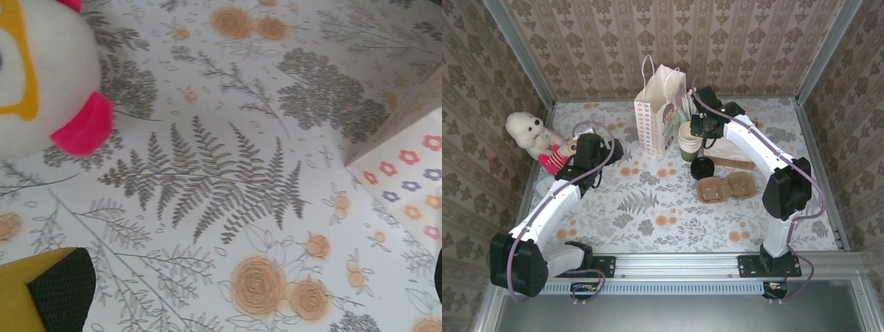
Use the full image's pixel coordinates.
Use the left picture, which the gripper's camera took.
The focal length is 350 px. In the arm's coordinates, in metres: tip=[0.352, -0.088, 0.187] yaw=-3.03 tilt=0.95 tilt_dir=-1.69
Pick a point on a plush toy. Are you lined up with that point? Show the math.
Plush toy: pixel (18, 68)
Spot straight below the gripper: (188, 291)
Error right in the image ~ -0.109 m
Error up in the image ~ 0.106 m
Image right, in the arm's axes = (cos(yaw), sin(yaw)) = (cos(-3.03), sin(-3.03)) = (-0.994, -0.111)
Image up, in the arm's axes = (-sin(yaw), cos(yaw)) = (0.111, -0.994)
Move = error right * image right + error up * image up = -0.109 * (-0.994, -0.111) + 0.106 * (0.111, -0.994) = (0.120, -0.093) m
Goal = tip + move = (0.352, -0.088) + (0.120, -0.093) = (0.472, -0.181) m
Length of the move = sqrt(0.120**2 + (-0.093)**2) = 0.152 m
Lined up (within 0.02 m)? 0.152 >= 0.02, so no
